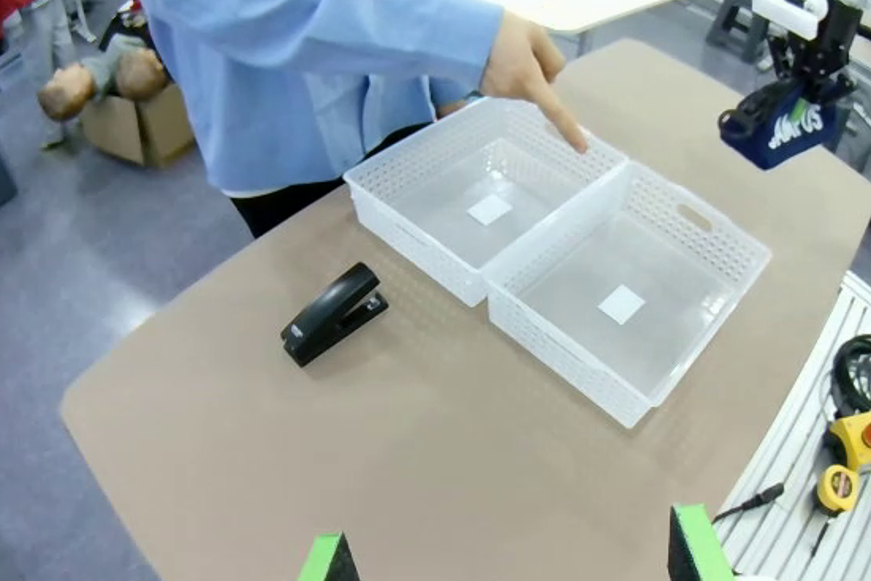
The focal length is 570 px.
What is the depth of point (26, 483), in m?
1.363
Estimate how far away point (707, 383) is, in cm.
59.9
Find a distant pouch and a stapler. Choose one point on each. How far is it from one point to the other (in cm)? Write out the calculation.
Distant pouch: at (779, 119), depth: about 54.8 cm
Stapler: at (334, 312), depth: about 56.1 cm
Gap in the image plane: about 54.2 cm
Depth gap = 56.1 - 54.8 = 1.3 cm
Distance = sqrt(gap in the image plane^2 + depth gap^2) = sqrt(54.2^2 + 1.3^2) = 54.2 cm
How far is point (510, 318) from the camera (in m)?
0.583
